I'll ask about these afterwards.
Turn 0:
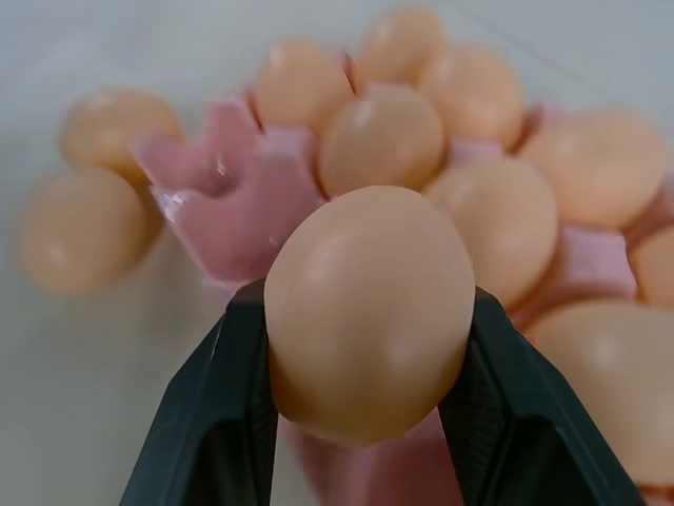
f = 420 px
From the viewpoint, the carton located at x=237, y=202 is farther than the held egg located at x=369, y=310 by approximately 6.7 centimetres.
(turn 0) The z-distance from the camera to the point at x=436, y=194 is 10.8 centimetres.
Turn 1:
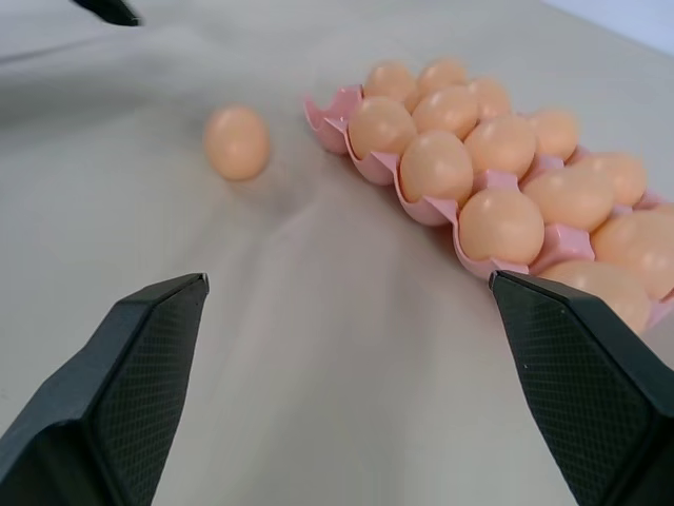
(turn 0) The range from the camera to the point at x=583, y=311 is 10.0 centimetres.
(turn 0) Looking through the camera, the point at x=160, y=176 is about 14.4 centimetres away.
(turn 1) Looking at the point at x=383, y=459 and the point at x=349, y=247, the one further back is the point at x=349, y=247.
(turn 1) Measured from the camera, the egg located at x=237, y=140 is 23.1 centimetres away.
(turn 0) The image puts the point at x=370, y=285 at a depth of 6.4 centimetres.
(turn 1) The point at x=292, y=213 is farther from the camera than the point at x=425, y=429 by 7.7 centimetres.
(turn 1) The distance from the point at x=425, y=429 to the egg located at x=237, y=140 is 17.4 centimetres.
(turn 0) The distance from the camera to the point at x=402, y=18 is 16.5 centimetres.
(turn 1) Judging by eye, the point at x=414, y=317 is 20.5 centimetres from the camera.
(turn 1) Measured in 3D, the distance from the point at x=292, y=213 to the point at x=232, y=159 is 4.6 centimetres.
